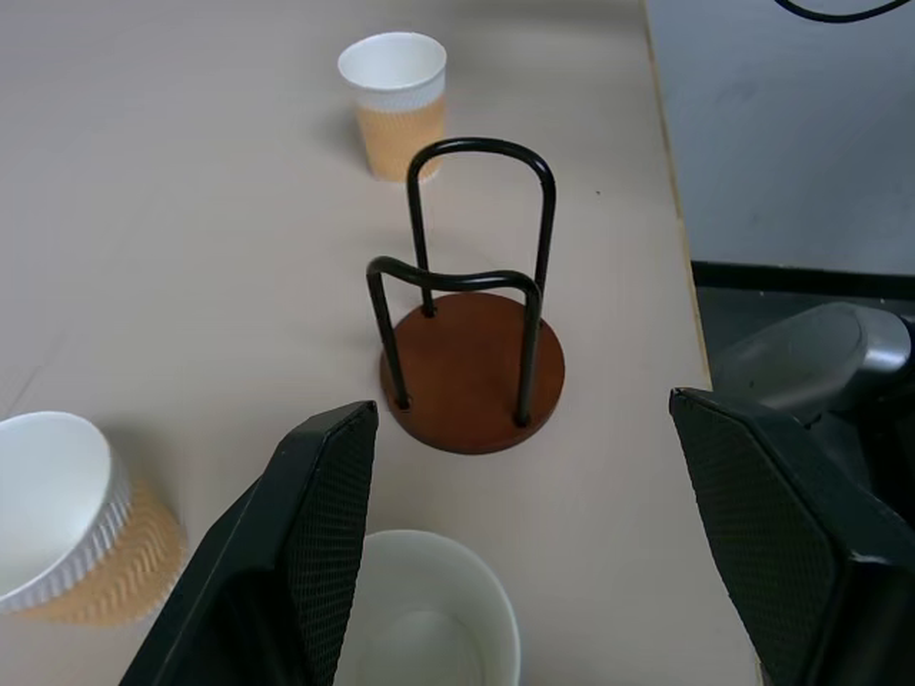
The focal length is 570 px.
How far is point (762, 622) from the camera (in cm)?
7.4
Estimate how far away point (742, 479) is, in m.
0.077
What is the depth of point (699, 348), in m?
0.324
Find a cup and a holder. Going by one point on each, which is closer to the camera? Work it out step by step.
Cup: at (395, 70), depth ≈ 38.4 cm
Holder: at (483, 392), depth ≈ 29.4 cm
Depths: 29.4 < 38.4
Answer: holder
